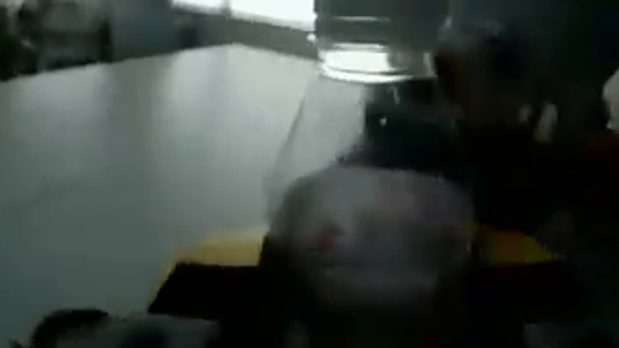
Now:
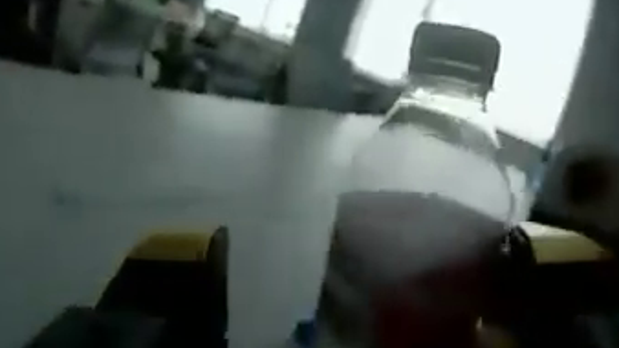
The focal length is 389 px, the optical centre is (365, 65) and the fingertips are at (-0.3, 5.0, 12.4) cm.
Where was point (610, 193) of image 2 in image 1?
[461, 87]
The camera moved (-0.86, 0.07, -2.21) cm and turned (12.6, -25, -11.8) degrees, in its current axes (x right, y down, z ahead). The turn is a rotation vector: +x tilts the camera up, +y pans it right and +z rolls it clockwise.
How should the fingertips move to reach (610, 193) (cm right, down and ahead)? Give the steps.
Match in image 1: (461, 87)
Lens distortion: too large to triangulate
Estimated depth ≈ 15.9 cm
Right of the camera ≈ 12.3 cm
Down from the camera ≈ 6.4 cm
From the fingertips = (right, down, depth) − fingertips = (12.3, 6.4, 15.9) − (-0.3, 5.0, 12.4) = (12.6, 1.4, 3.5) cm
Between the fingers? no
